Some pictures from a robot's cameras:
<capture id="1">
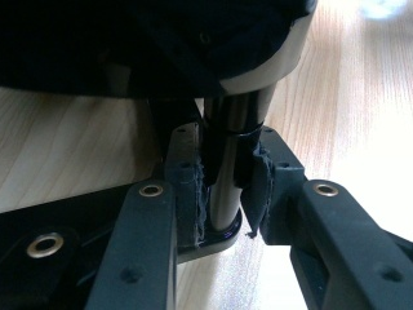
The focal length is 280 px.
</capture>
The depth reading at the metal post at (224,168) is 0.093 m.
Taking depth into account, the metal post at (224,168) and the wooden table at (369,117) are 0.140 m apart.
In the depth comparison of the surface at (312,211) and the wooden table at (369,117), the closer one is the surface at (312,211).
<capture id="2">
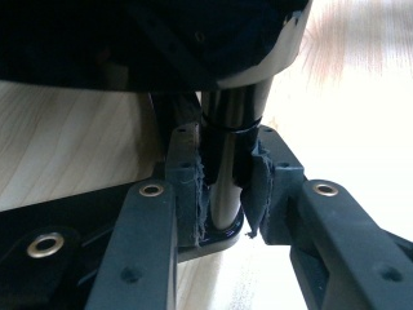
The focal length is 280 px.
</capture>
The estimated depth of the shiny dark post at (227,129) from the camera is 0.084 m.
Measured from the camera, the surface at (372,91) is 0.196 m away.
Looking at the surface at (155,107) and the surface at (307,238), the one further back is the surface at (155,107).
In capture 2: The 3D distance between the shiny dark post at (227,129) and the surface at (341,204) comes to 0.037 m.
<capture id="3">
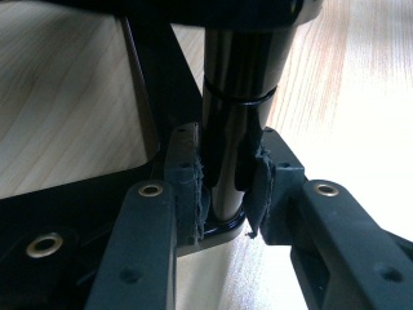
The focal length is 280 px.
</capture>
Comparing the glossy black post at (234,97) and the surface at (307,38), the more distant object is the surface at (307,38).
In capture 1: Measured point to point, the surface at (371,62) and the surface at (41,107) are 0.242 m apart.
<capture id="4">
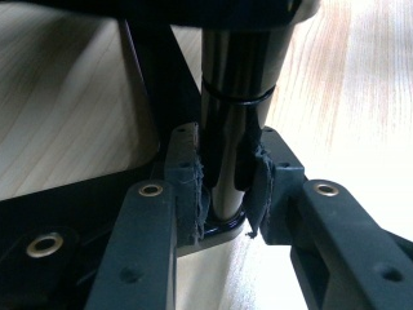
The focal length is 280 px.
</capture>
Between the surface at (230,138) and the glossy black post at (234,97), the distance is 0.014 m.
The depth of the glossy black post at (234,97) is 0.072 m.
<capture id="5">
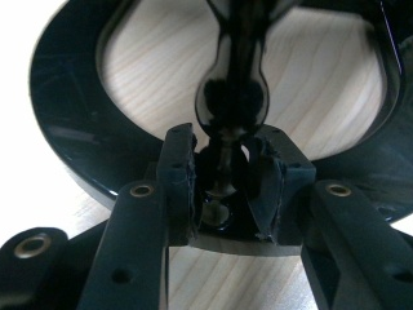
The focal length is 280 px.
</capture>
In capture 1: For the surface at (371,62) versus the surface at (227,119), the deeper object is the surface at (371,62).
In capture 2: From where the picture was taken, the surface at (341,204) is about 0.070 m away.
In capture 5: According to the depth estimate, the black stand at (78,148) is 0.123 m from the camera.
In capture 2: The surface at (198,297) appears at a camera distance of 0.116 m.
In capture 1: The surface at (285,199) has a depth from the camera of 0.084 m.
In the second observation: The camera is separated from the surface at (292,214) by 0.083 m.
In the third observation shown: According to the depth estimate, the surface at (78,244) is 0.060 m from the camera.
